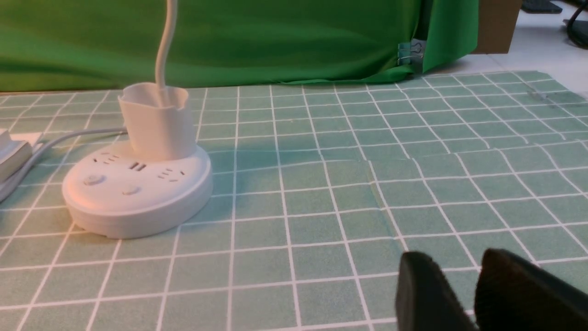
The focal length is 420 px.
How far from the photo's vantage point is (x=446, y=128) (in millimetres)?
514

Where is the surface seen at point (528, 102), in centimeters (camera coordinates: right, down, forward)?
(32.2, -9.2, 57.1)

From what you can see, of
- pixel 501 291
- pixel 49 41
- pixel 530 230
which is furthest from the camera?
pixel 49 41

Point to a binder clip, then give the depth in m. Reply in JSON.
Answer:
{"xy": [411, 48], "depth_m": 0.627}

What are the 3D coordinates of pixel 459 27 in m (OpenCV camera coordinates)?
(0.247, -0.211, 0.622)

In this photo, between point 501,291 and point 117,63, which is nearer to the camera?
point 501,291

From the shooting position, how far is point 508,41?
72.0 centimetres

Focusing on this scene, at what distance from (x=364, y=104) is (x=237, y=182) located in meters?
0.24

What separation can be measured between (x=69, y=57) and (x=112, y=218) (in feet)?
1.22

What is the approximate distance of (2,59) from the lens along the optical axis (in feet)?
1.95

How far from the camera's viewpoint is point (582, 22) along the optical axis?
0.81 meters

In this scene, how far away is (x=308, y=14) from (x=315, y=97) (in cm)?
11.8

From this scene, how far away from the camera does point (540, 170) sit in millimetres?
439

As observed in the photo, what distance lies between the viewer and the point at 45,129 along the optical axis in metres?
0.52

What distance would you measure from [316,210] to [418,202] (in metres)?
0.10

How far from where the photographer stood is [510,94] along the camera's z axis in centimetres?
59.5

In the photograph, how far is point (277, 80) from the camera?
63.1cm

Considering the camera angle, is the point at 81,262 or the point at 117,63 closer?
the point at 81,262
